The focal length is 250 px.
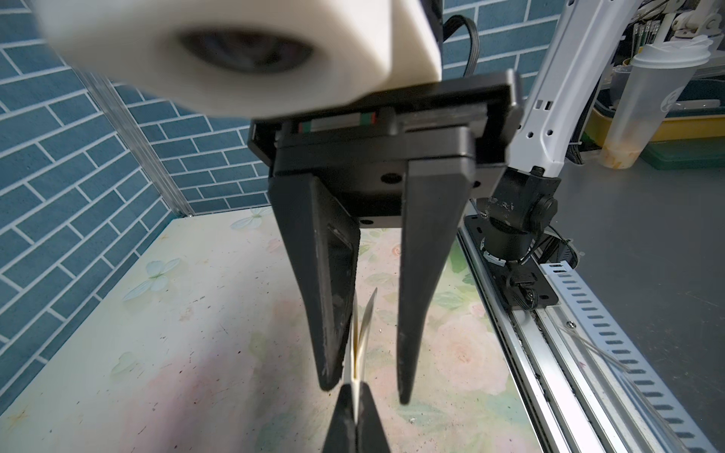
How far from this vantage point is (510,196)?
0.326 metres

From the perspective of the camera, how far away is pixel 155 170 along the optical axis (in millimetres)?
659

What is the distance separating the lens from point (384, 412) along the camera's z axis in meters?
0.294

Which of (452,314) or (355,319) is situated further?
(452,314)

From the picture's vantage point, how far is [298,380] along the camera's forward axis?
336 mm

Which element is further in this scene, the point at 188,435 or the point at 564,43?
the point at 188,435

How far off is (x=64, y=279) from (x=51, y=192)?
153mm

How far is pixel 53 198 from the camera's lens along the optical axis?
469 millimetres

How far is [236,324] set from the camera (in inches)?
16.41

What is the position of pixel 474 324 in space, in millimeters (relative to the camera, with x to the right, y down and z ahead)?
(169, 101, 353)

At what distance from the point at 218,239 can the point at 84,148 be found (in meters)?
0.306

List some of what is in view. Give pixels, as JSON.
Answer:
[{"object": "scissors", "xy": [363, 333]}]

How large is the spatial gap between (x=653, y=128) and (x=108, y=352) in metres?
1.062

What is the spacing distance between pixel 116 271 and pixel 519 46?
954 mm

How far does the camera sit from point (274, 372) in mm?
350

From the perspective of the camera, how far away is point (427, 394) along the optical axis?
301 mm

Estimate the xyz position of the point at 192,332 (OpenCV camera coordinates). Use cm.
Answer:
(-26.6, 13.0, 42.1)
